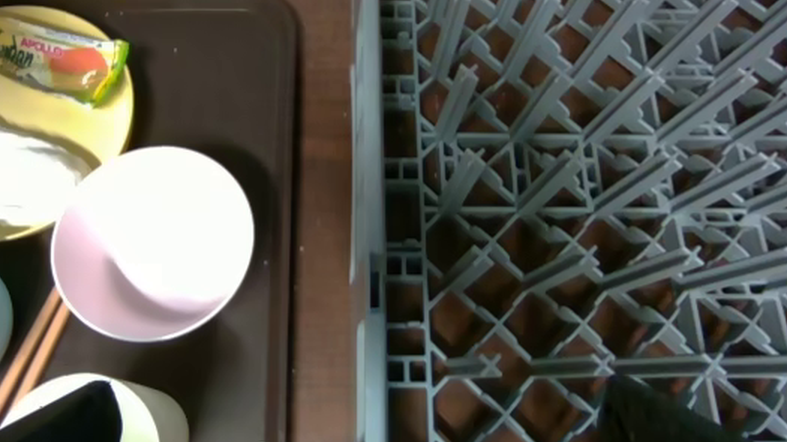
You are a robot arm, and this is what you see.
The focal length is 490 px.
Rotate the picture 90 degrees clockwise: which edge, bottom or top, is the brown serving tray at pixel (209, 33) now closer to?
top
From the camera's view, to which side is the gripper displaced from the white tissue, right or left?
right
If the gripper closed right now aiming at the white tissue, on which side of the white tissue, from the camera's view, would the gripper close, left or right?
right
